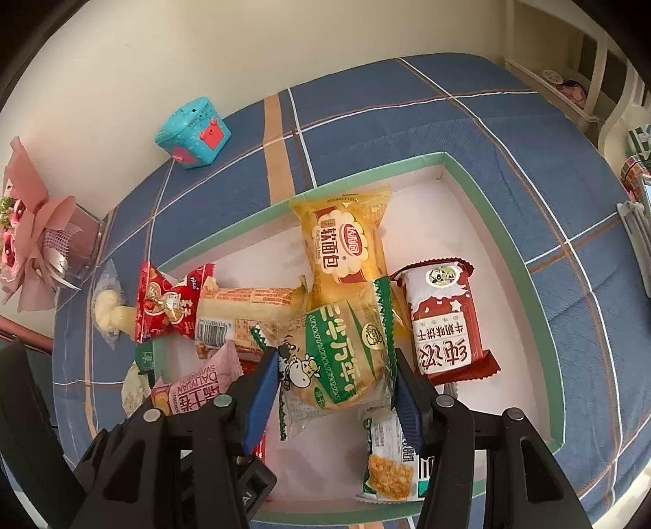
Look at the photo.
Prompt: Let me know the depth of pixel (272, 186). Give it in mm.
Response: 236 millimeters

Prompt: Let me know the depth of pixel (363, 432). Give it in mm.
Response: 145 millimeters

Prompt: Let me know the depth of pixel (418, 267). Give it in mm.
Response: 145 millimeters

Prompt: Let me know the depth of pixel (390, 128). Give it in mm.
Response: 221 millimeters

